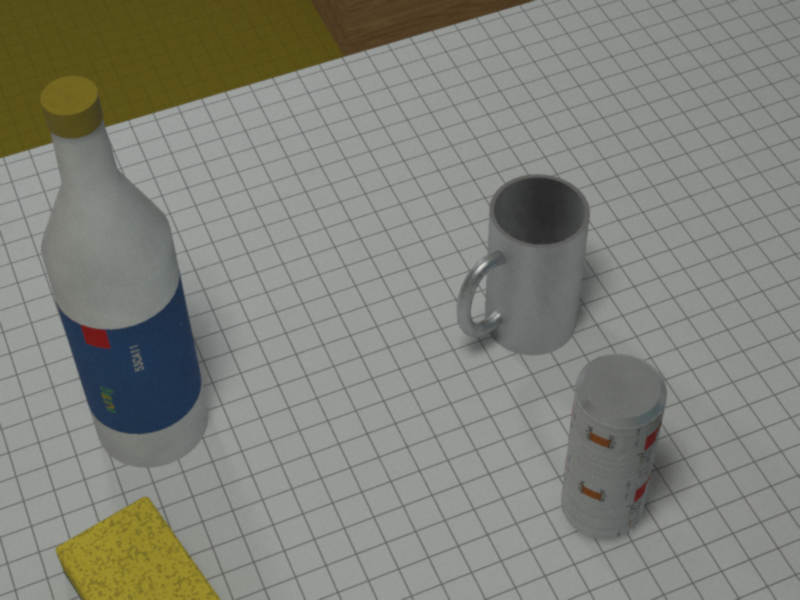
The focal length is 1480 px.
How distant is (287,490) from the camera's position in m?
0.974

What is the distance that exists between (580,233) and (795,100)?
336 millimetres

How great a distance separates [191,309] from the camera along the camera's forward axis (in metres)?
1.073

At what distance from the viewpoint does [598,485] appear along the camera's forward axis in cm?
89.6

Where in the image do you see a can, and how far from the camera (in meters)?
(612, 444), 0.860 meters

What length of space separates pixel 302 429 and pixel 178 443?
85mm

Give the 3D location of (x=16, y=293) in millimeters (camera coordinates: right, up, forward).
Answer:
(-281, 5, 1085)

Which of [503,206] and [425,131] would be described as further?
[425,131]

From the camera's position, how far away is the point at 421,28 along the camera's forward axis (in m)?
2.309

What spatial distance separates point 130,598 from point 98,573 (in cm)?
2.8

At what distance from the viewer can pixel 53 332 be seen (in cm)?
106.1

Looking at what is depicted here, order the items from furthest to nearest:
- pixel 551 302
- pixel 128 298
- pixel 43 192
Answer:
pixel 43 192
pixel 551 302
pixel 128 298

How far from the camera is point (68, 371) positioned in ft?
3.409

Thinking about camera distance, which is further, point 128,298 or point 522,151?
point 522,151

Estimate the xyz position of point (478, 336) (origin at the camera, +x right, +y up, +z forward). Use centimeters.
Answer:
(5.4, -2.5, 101.8)

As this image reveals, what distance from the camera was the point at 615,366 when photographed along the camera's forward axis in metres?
0.868

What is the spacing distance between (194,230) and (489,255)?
0.264 m

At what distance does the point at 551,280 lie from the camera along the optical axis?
0.979 metres
